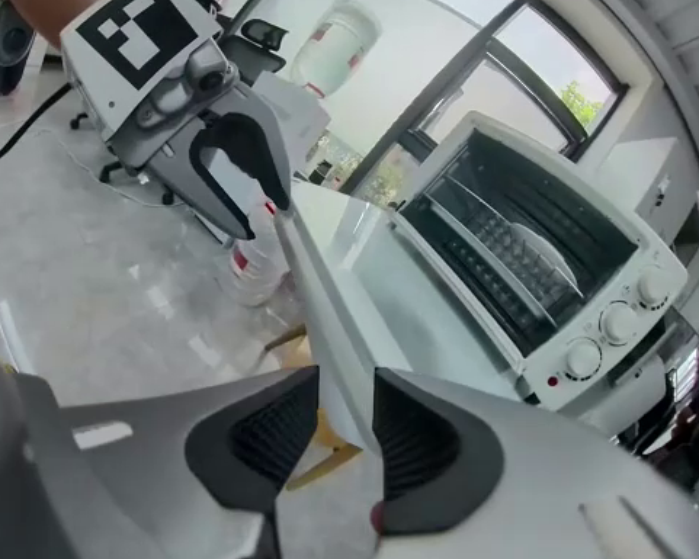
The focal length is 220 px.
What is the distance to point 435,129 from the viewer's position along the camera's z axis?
3.765 feet

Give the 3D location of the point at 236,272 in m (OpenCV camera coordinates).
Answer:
(-0.447, -0.024, 0.817)

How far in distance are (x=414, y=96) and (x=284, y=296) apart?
137.2 cm

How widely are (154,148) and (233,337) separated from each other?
0.82 meters

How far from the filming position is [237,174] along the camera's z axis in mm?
875

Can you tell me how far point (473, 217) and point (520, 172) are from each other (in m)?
0.22

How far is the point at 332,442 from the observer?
486 mm

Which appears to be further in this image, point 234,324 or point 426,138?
point 426,138

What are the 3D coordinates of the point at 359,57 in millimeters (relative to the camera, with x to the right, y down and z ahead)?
(50, -960, 694)

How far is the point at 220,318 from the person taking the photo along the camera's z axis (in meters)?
0.80

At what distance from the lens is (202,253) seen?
925mm

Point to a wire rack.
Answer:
(510,246)

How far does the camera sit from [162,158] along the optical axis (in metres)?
0.11

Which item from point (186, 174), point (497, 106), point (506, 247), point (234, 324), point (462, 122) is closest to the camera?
point (186, 174)

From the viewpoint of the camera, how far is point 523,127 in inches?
38.32

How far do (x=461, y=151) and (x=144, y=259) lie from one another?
1.11m

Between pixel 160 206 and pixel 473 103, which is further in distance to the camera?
pixel 473 103

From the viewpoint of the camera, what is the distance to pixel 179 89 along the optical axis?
88 millimetres
